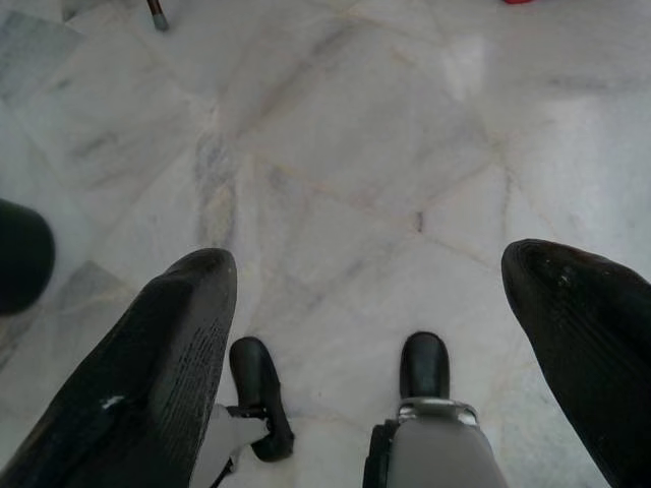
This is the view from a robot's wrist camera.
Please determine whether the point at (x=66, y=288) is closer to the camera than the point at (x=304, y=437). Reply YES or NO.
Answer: NO
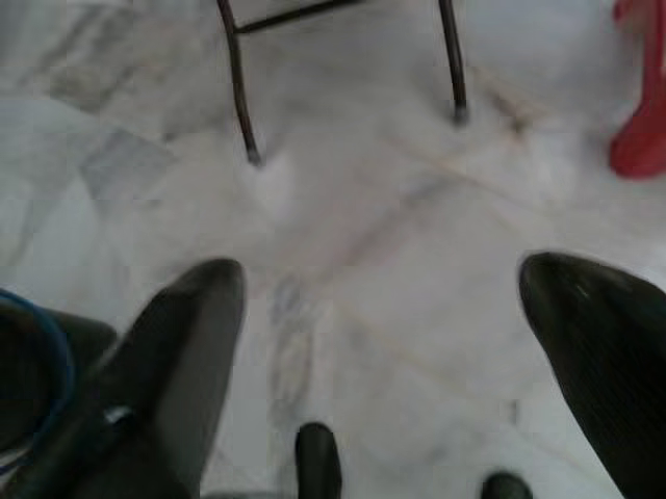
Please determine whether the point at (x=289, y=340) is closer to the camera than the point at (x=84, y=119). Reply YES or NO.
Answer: YES
